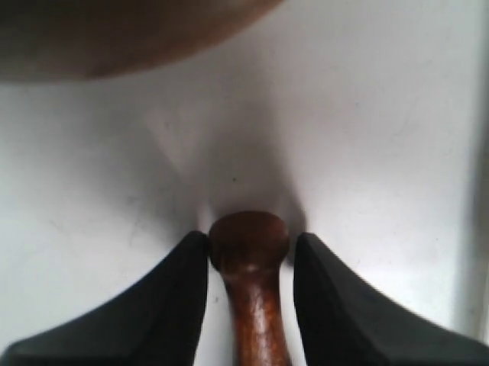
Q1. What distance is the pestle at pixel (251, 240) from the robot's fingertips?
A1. Estimated at 1.6cm.

